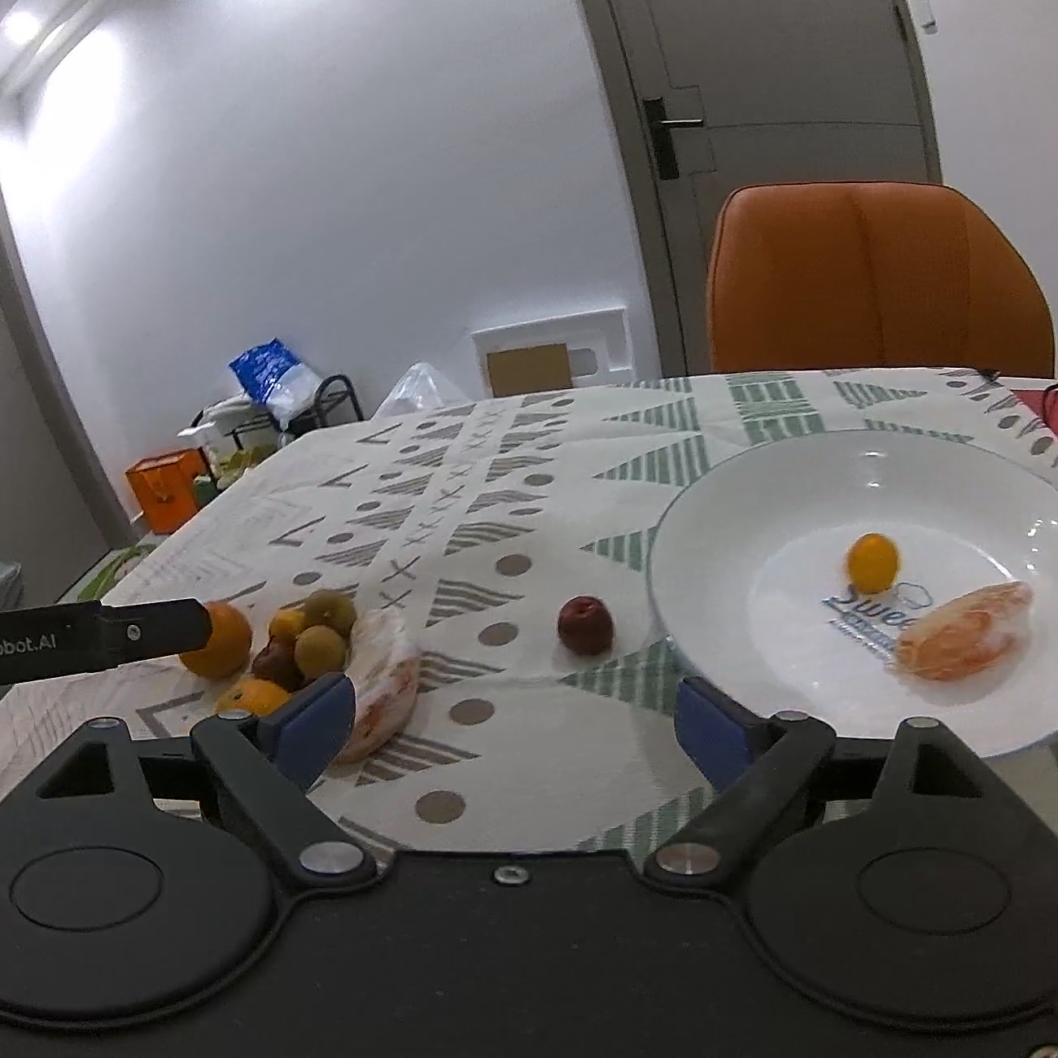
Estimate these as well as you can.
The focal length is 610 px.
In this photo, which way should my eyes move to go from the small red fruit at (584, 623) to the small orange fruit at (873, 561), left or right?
right

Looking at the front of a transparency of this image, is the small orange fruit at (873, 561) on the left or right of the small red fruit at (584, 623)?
right

